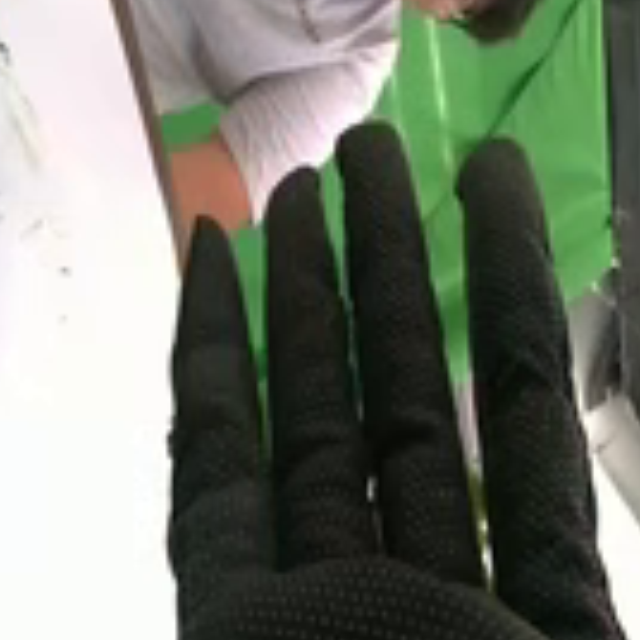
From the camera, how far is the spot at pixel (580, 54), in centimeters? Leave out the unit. 116.7
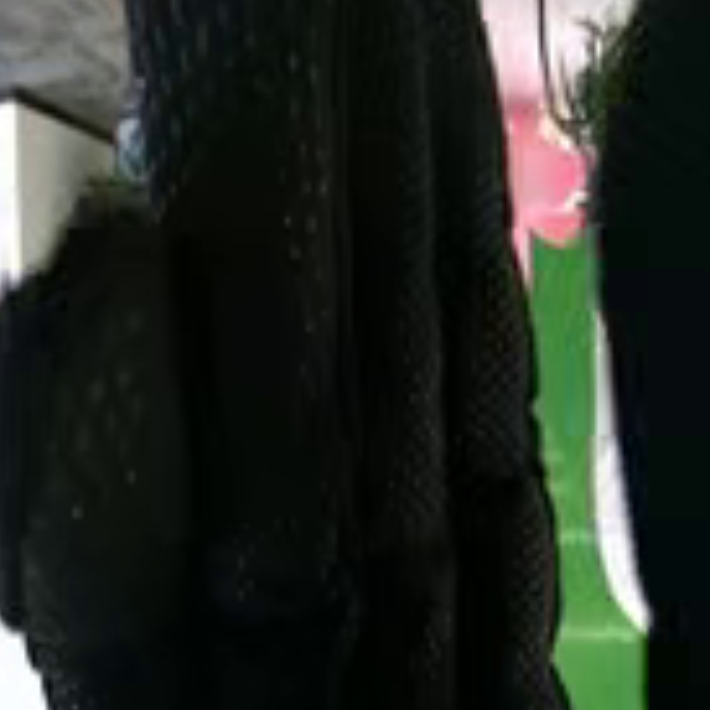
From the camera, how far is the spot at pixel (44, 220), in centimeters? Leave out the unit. 263.1
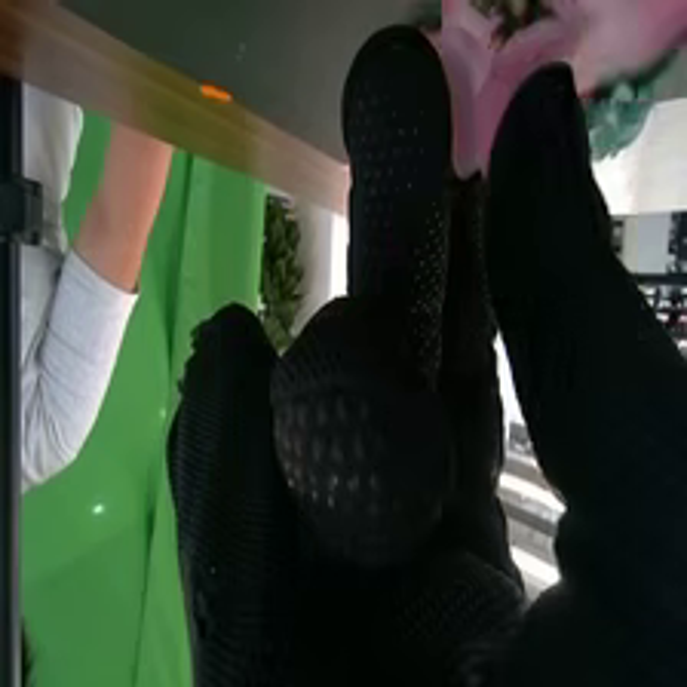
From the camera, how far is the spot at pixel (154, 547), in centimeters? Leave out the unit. 113.1
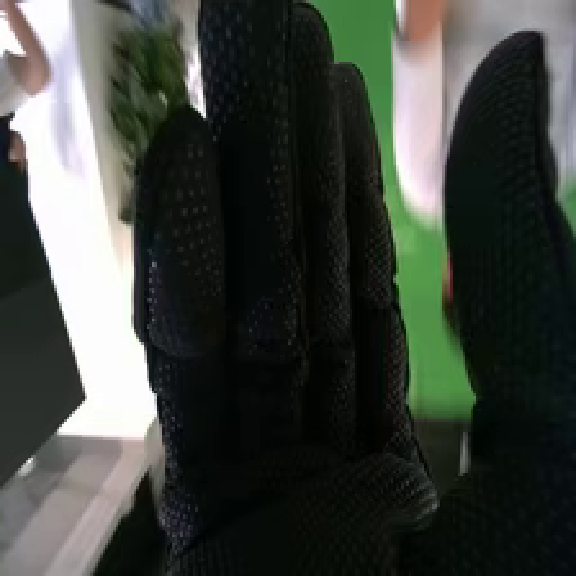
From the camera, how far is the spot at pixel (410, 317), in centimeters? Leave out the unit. 114.7
